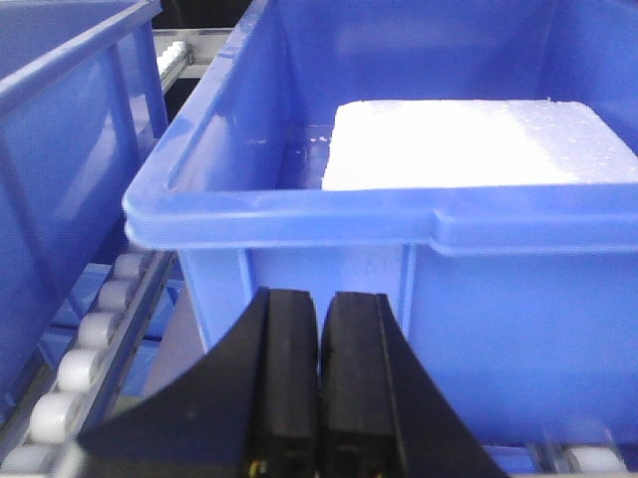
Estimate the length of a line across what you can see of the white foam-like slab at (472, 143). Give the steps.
True size ≈ 24.4 cm
Edges: (330, 145), (622, 142)
Size in pixels = sqrt((622 - 330)^2 + (145 - 142)^2) = 292 px
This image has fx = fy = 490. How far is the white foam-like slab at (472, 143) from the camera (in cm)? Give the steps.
Depth = focal length * true size / size in pixels = 490 * 24.4 / 292 = 40.9 cm
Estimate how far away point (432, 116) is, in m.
0.47
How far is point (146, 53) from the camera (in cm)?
51.0
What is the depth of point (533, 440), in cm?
27.6
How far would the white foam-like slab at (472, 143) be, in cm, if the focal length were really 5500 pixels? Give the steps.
Depth = focal length * true size / size in pixels = 5500 * 24.4 / 292 = 459.6 cm
